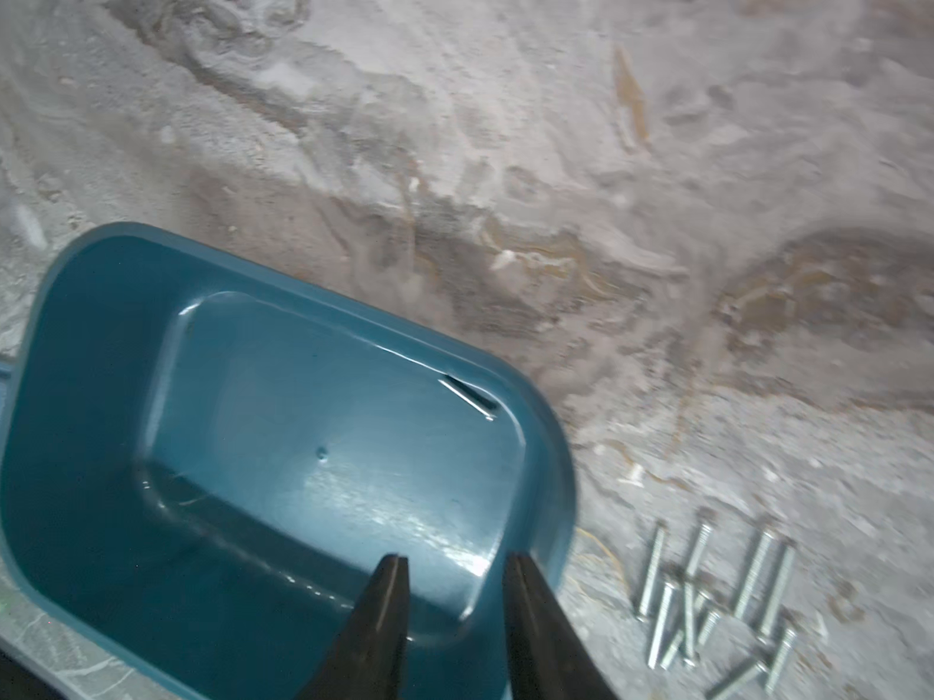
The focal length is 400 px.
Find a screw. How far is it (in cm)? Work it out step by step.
Position in the image: (661, 528)
Edge pixels: (640, 620), (664, 523)
Size in pixels = √((664 - 640)² + (620 - 523)²) = 100 px
Actual size ≈ 4.6 cm
Distance = focal length · actual size / size in pixels = 400 · 4.6 / 100 = 18.4 cm
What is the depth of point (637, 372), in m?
0.195
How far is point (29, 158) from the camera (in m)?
0.257
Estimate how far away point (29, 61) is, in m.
0.257
